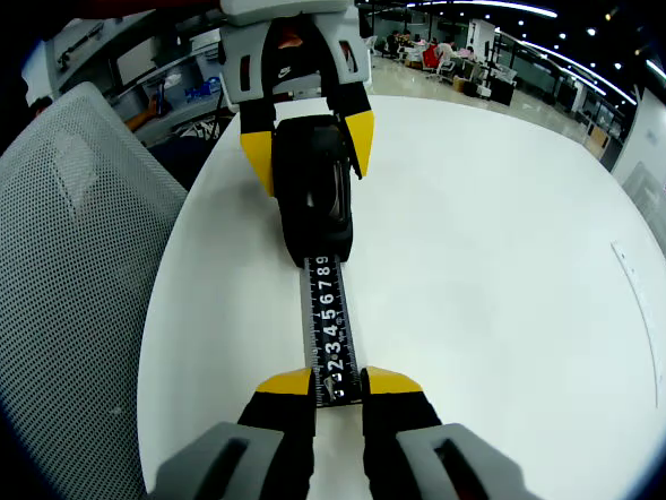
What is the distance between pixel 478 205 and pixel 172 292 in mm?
290

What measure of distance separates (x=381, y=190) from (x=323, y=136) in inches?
4.32

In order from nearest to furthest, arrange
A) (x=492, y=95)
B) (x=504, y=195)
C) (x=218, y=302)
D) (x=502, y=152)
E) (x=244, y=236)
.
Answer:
(x=218, y=302), (x=244, y=236), (x=504, y=195), (x=502, y=152), (x=492, y=95)

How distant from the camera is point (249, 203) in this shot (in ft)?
0.710

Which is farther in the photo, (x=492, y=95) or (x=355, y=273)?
(x=492, y=95)

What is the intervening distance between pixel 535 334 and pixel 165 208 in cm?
37.3

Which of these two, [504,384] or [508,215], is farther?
[508,215]

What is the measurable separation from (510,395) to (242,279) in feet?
0.666

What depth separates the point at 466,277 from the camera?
15.7 cm

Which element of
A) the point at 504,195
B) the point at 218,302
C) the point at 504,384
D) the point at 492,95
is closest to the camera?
the point at 504,384

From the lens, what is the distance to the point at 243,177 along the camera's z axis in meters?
0.246

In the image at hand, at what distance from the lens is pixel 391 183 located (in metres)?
0.226

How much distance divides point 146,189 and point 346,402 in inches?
10.68

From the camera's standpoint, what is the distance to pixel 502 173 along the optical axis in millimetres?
248

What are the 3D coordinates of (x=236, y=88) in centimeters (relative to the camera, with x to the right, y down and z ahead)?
(-6.1, -10.2, 11.7)

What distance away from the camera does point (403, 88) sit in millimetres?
2795

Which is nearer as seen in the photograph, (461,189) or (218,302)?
(218,302)

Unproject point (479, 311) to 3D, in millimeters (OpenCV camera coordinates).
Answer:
(102, 42, 139)

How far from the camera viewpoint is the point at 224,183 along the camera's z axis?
24.1cm

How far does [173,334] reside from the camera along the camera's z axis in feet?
0.449

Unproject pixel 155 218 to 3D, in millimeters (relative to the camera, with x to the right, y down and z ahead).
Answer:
(-195, -36, 208)

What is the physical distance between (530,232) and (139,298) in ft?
1.305

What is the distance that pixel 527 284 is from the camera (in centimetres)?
14.8
